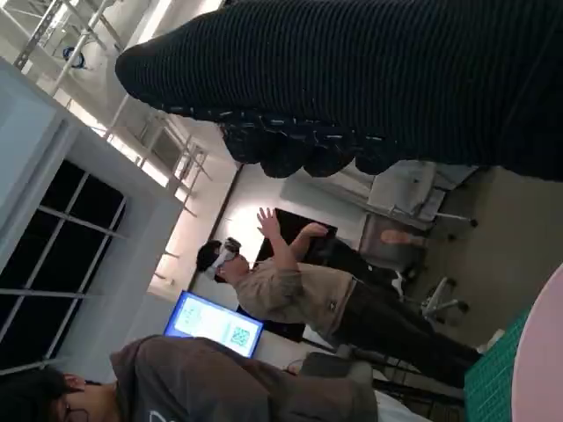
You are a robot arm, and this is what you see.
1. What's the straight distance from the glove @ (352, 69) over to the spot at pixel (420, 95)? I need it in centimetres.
About 1.5 centimetres.
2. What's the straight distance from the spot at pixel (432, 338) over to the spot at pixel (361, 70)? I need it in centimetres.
About 139.1 centimetres.
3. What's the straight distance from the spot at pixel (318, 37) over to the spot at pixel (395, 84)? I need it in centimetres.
About 2.0 centimetres.
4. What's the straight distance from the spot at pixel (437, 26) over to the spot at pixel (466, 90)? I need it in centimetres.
About 1.4 centimetres.
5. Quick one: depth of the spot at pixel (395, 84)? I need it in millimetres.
About 75 millimetres.
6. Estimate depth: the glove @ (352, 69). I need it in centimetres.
About 7.7 centimetres.
